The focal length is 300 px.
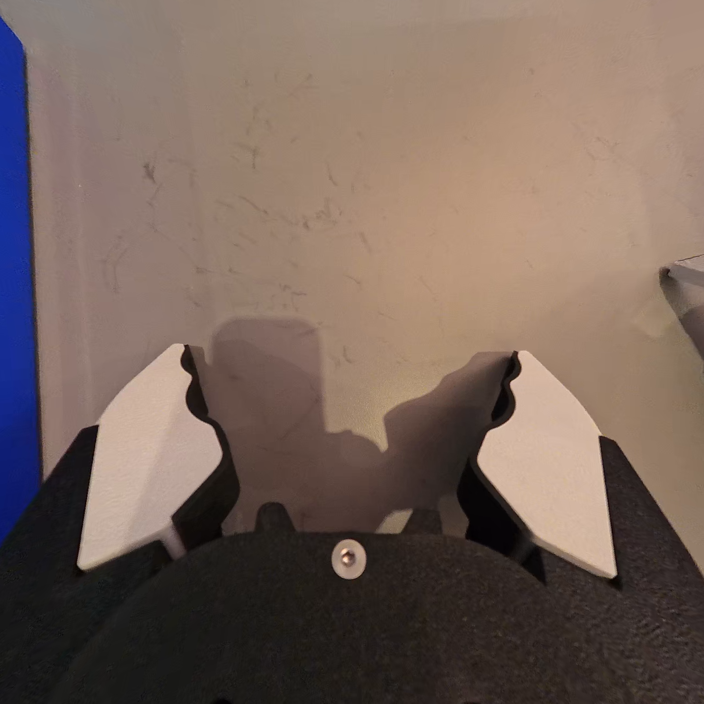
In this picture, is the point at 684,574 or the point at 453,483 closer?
the point at 684,574

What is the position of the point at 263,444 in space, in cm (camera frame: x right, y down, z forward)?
(-3.8, 4.0, 12.9)

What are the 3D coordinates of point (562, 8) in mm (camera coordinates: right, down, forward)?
(116, -189, 162)

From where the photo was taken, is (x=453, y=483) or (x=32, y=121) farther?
(x=32, y=121)

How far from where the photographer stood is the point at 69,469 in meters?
0.07

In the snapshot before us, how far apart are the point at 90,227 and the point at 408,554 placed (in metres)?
0.19

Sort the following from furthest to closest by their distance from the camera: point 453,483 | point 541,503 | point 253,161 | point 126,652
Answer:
point 253,161 → point 453,483 → point 541,503 → point 126,652

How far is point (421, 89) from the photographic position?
0.508ft

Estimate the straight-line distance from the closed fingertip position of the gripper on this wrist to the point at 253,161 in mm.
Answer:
100

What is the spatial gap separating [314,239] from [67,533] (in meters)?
0.13

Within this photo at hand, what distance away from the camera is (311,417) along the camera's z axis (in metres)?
0.13

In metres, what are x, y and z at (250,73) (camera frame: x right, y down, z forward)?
(-0.053, -0.146, 0.155)

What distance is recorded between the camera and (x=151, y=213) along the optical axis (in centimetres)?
14.3

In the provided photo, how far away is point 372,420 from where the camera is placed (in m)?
0.13

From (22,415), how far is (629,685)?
0.610 feet

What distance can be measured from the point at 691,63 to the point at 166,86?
0.28 metres

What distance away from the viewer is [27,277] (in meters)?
0.13

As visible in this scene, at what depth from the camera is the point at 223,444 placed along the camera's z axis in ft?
0.24

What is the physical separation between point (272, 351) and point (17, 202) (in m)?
0.13

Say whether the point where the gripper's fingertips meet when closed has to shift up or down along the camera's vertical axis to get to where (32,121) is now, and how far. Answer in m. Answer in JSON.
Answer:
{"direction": "up", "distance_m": 0.109}

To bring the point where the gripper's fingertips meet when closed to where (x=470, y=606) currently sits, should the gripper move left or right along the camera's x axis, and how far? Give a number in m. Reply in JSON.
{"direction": "right", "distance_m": 0.019}

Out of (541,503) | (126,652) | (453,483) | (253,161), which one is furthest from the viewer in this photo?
(253,161)

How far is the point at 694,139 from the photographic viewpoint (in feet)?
0.50

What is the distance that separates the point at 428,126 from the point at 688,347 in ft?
0.54

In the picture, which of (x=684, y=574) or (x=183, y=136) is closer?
(x=684, y=574)

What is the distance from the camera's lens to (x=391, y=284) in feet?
0.46

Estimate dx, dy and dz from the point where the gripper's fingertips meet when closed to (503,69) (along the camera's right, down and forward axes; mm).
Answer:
(81, -142, 12)
